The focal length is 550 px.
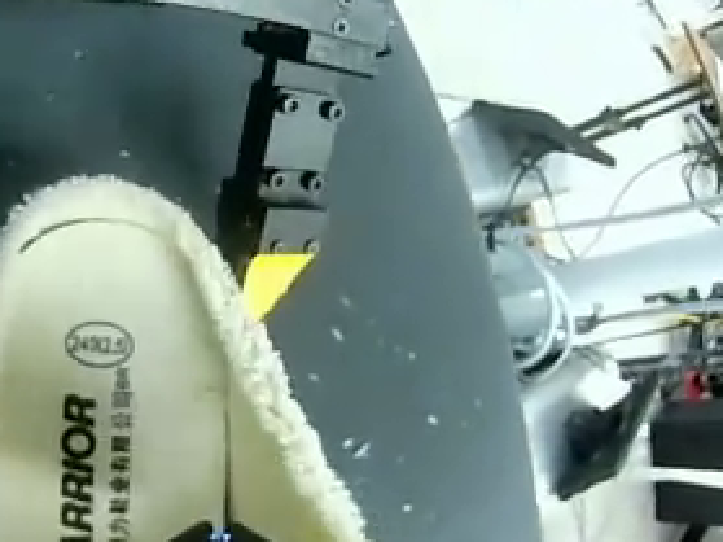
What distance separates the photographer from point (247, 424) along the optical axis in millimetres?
129

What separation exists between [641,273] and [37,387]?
3.208 feet

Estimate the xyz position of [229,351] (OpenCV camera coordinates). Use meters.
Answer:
(-0.033, 0.020, 0.134)

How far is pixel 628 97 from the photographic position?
101.93 inches

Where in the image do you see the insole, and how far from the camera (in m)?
[128,426], 0.121 m

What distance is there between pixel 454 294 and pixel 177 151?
5.46 inches

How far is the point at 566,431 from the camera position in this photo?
1.008 metres

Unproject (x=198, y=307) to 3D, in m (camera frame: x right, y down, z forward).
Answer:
(-0.041, 0.009, 0.135)

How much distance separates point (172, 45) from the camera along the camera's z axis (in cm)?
19.0

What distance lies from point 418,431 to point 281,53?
158mm

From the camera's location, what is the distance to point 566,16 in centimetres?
240.1

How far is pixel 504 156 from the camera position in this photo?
3.371ft

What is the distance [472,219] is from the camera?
276 mm

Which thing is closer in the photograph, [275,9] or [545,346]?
[275,9]

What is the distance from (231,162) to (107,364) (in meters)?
0.097

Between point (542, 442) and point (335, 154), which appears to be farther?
point (542, 442)

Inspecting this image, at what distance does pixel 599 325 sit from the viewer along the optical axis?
1014 millimetres

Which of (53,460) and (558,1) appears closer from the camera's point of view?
(53,460)
